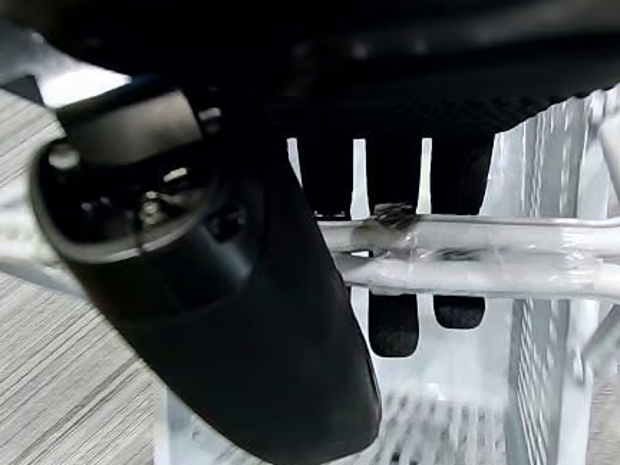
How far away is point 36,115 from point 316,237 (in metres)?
1.046

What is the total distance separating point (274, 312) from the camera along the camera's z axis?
0.219ft

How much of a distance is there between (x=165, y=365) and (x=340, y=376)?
0.033m

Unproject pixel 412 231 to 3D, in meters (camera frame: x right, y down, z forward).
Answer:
(0.024, 0.000, 0.100)

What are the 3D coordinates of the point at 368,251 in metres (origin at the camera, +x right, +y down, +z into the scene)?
(0.014, 0.005, 0.102)

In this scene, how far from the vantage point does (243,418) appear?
0.077 metres

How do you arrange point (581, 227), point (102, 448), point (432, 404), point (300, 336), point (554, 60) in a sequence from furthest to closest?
point (102, 448)
point (432, 404)
point (581, 227)
point (300, 336)
point (554, 60)

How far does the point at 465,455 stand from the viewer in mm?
307

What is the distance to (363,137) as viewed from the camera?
74 mm

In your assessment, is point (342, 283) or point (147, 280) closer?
point (147, 280)

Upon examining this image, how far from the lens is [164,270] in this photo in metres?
0.058

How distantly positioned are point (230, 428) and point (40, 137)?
0.996 meters

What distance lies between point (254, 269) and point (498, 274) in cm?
6.2

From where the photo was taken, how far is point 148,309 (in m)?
0.061

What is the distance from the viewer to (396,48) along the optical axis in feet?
0.166

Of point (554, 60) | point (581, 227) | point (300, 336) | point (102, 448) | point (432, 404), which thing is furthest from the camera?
point (102, 448)

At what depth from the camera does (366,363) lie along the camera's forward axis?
9.4 cm

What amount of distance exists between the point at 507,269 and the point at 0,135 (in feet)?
3.489

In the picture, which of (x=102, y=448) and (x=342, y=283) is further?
(x=102, y=448)

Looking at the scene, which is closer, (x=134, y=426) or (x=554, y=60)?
(x=554, y=60)

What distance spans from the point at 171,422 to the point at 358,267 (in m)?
0.236

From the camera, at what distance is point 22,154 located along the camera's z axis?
90.0 centimetres

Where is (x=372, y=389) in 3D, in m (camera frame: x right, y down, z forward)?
(0.014, 0.036, 0.095)
